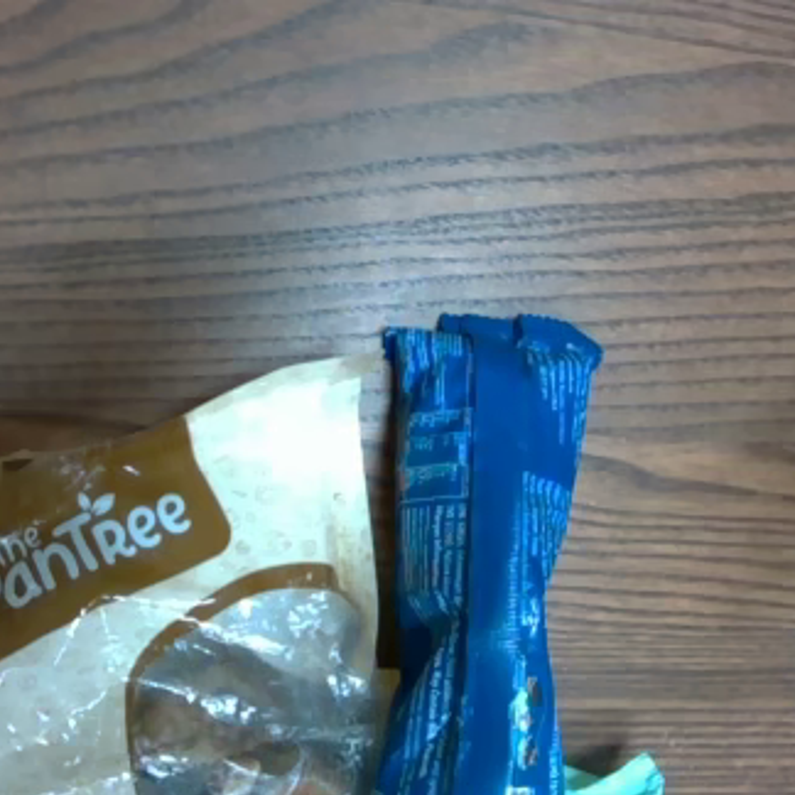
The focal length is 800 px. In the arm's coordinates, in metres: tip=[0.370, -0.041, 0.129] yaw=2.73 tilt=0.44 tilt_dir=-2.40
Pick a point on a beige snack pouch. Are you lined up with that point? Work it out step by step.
Beige snack pouch: pixel (126, 577)
Where the gripper would land: (308, 554)
Gap right in the picture ~ -0.043 m
Gap up in the picture ~ -0.002 m
Picture right, in the arm's axes = (cos(yaw), sin(yaw)) = (cos(2.73), sin(2.73)) = (-0.916, 0.400)
Picture up, in the arm's axes = (-sin(yaw), cos(yaw)) = (-0.400, -0.916)
Move = gap right * picture right + gap up * picture up = -0.043 * (-0.916, 0.400) + (-0.002) * (-0.400, -0.916) = (0.040, -0.015) m
New position = tip + move = (0.370, -0.041) + (0.040, -0.015) = (0.410, -0.056) m
Length of the move = sqrt(0.040**2 + (-0.015)**2) = 0.043 m
Lined up (within 0.02 m)? 0.043 >= 0.02, so no
